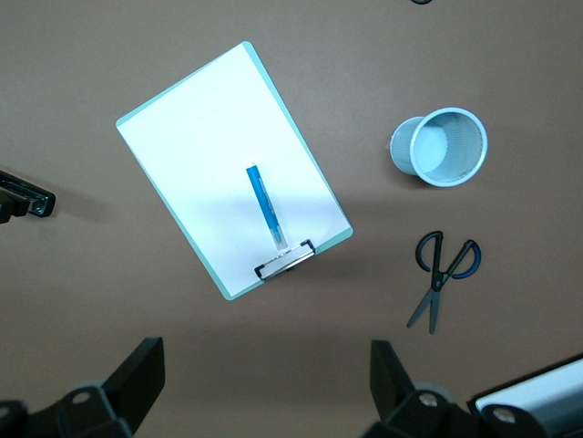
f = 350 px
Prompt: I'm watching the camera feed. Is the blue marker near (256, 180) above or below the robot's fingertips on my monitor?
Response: above

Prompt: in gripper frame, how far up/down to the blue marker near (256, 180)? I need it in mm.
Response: up by 77

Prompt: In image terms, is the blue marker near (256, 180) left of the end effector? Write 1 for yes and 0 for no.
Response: 1

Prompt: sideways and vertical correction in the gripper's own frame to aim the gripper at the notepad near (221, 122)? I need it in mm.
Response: left by 87 and up by 158

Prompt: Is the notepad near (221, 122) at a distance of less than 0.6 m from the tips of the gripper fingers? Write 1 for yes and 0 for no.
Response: 1

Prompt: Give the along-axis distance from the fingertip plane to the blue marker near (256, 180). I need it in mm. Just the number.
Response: 344

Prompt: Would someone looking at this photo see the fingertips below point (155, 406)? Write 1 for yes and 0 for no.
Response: 0

